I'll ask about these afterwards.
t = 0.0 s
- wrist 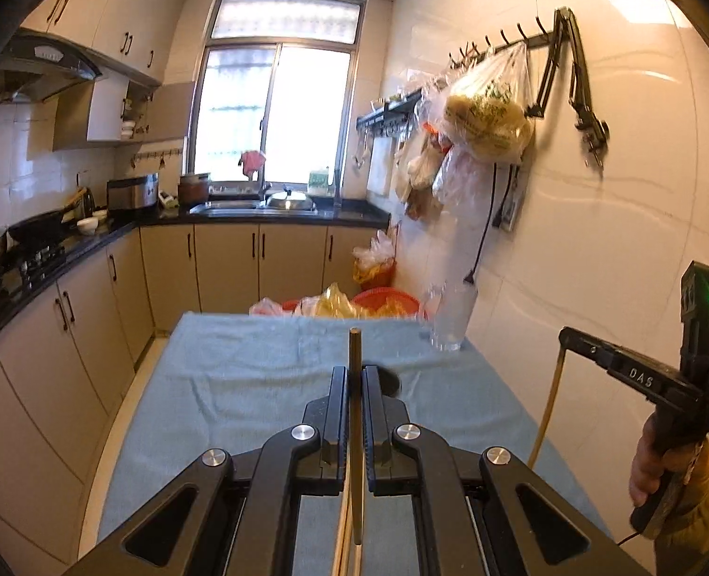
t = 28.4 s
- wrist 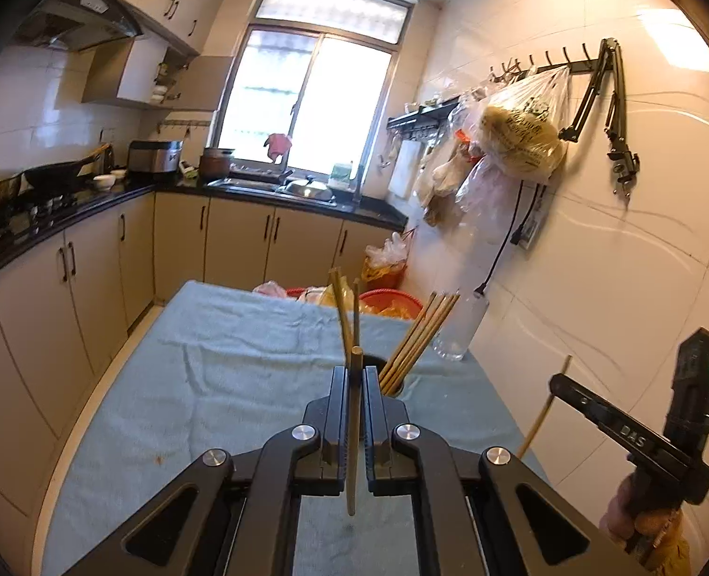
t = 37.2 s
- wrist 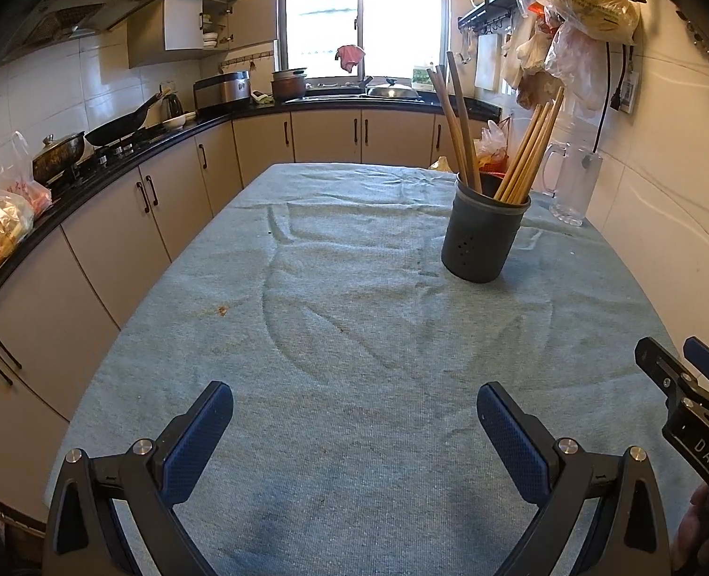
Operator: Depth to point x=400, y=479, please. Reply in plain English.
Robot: The depth of point x=400, y=479 is 15 cm.
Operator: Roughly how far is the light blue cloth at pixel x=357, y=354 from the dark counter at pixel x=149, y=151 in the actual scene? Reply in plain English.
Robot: Straight-line distance, the light blue cloth at pixel x=357, y=354 to the dark counter at pixel x=149, y=151: 111 cm.
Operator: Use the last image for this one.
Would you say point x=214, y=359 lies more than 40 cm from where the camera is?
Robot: No.
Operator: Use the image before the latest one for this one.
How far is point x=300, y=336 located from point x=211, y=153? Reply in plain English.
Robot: Between point x=300, y=336 and point x=211, y=153, the distance is 157 cm.
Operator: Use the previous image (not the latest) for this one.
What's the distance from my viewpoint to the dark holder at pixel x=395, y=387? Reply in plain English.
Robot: The dark holder at pixel x=395, y=387 appears at a camera distance of 36 cm.
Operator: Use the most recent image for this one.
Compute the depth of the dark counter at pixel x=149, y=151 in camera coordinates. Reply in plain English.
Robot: The dark counter at pixel x=149, y=151 sits 79 cm from the camera.
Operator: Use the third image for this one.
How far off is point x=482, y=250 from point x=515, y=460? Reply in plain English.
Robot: The distance of point x=515, y=460 from point x=482, y=250 is about 23 cm.
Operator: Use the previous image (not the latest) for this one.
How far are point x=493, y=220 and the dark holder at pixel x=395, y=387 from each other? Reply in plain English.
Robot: In the real scene, point x=493, y=220 and the dark holder at pixel x=395, y=387 are separated by 62 cm, point to point.
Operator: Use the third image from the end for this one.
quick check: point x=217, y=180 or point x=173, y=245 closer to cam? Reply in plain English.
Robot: The nearer to the camera, of point x=217, y=180 and point x=173, y=245, is point x=173, y=245.
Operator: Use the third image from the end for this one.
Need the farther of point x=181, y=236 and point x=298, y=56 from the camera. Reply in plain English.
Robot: Comparing point x=181, y=236 with point x=298, y=56, the object at greater depth is point x=298, y=56.
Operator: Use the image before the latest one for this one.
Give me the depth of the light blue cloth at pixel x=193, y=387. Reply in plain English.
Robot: Looking through the camera, the light blue cloth at pixel x=193, y=387 is about 36 cm away.
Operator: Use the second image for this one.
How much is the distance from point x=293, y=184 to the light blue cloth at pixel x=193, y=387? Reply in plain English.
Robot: Between point x=293, y=184 and the light blue cloth at pixel x=193, y=387, the distance is 143 cm.
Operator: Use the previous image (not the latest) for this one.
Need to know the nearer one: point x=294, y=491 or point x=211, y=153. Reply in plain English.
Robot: Looking at point x=294, y=491 and point x=211, y=153, the camera sits closer to point x=294, y=491.
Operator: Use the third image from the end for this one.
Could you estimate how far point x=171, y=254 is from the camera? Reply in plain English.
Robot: The distance between the lens and point x=171, y=254 is 137 cm.
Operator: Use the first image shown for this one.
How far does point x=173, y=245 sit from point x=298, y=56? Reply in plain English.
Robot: The straight-line distance between point x=298, y=56 and point x=173, y=245 is 158 cm.
